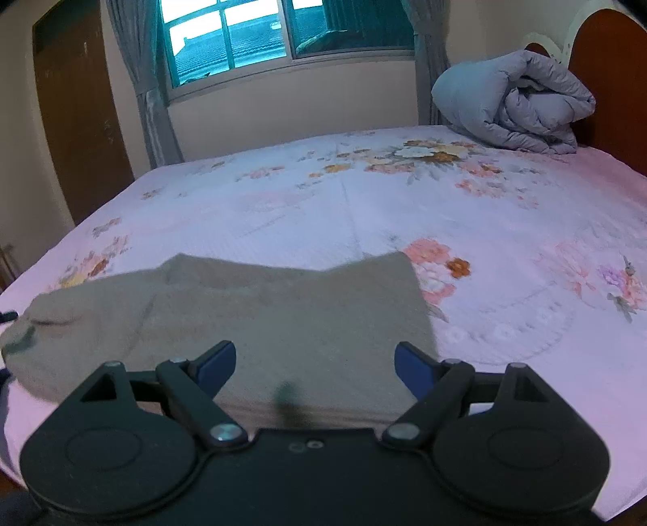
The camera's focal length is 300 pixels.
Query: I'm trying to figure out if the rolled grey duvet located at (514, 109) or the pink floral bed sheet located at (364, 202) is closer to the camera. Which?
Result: The pink floral bed sheet.
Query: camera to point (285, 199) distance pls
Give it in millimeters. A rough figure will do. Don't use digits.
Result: Five hundred ninety-two millimetres.
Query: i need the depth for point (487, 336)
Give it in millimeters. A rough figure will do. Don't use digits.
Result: Two hundred thirty-four millimetres.
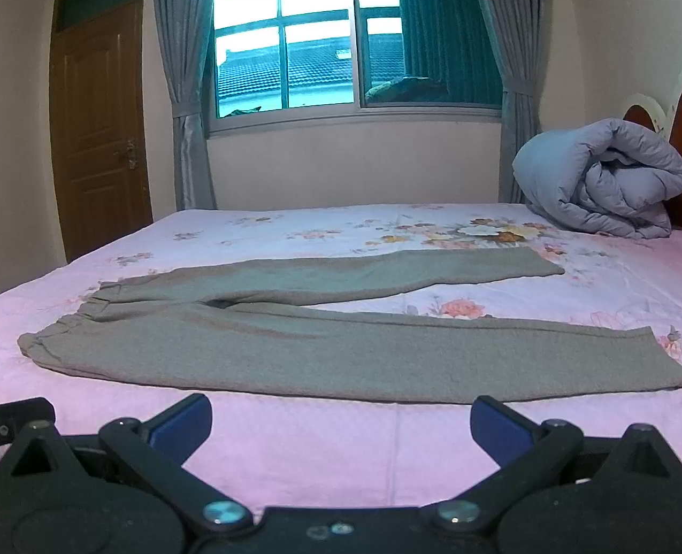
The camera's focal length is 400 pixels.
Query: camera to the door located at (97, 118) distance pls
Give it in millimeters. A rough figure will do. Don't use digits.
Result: Two thousand ten millimetres.
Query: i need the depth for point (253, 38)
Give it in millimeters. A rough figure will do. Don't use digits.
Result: One thousand nine hundred thirty-five millimetres.
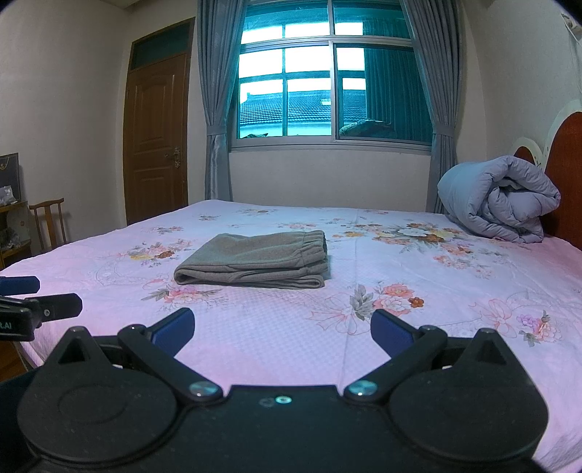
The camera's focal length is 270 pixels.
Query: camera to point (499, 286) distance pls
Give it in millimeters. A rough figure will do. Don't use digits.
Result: Four hundred sixty millimetres.
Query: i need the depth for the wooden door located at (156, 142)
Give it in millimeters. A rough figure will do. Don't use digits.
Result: Two thousand one hundred fifty-four millimetres.
